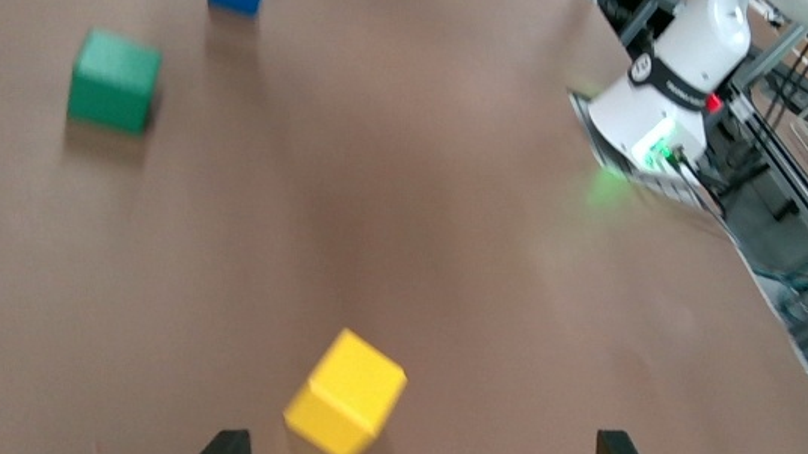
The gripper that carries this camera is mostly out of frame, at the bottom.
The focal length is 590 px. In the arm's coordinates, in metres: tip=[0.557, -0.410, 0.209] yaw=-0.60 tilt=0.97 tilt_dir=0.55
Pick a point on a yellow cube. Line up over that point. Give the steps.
Yellow cube: pixel (347, 395)
Spot straight below the gripper: below the image
Error right in the image ≈ 0.033 m
Error up in the image ≈ 0.102 m
Image right, in the arm's axes = (cos(yaw), sin(yaw)) = (cos(-0.60), sin(-0.60)) = (0.825, -0.565)
Image up, in the arm's axes = (-sin(yaw), cos(yaw)) = (0.565, 0.825)
Move = error right × image right + error up × image up = 0.033 × (0.825, -0.565) + 0.102 × (0.565, 0.825) = (0.085, 0.066) m
New position = tip + move = (0.557, -0.410) + (0.085, 0.066) = (0.642, -0.344) m
Length of the move = √(0.085² + 0.066²) = 0.108 m
Already lined up (within 0.02 m)? 0.108 ≥ 0.02, so no
